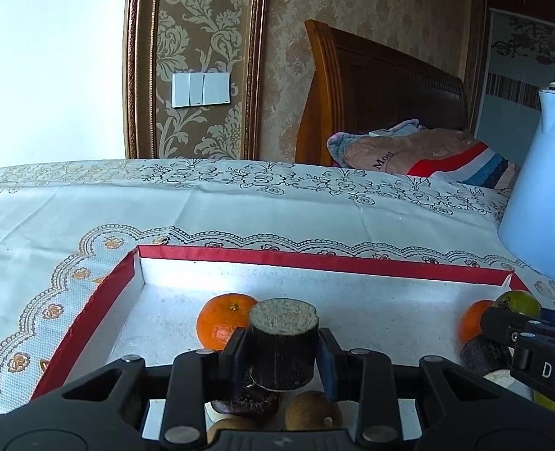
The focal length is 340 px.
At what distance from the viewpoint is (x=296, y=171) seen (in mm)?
520

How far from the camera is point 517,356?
0.117 m

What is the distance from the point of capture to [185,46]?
29.31 inches

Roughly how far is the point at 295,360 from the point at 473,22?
3.025 m

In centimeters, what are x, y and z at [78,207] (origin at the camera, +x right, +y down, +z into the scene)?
(-24.5, -2.7, 36.4)

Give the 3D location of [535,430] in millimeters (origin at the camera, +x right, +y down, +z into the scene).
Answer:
(55, 42, 46)

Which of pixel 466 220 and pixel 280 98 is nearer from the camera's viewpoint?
pixel 466 220

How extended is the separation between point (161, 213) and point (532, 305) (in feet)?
1.161

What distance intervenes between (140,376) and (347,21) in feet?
4.701

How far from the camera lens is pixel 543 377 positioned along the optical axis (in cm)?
9.8

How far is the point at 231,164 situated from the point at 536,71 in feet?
11.742

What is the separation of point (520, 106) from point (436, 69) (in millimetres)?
1734

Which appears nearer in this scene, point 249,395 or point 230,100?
point 249,395

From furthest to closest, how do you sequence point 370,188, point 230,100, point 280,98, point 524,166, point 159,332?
point 280,98 > point 230,100 > point 370,188 > point 524,166 > point 159,332

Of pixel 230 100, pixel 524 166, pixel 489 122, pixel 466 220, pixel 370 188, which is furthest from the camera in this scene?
pixel 489 122

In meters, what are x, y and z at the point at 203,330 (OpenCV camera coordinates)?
(-0.042, 0.059, 0.181)

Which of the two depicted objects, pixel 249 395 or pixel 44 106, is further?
pixel 44 106

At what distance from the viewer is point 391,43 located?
1.442 meters

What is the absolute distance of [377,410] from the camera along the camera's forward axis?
2.55 inches

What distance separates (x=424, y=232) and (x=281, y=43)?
2.938ft

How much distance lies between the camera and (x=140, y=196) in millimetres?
396

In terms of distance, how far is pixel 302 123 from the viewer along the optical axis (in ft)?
3.838

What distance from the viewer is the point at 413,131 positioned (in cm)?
142.6
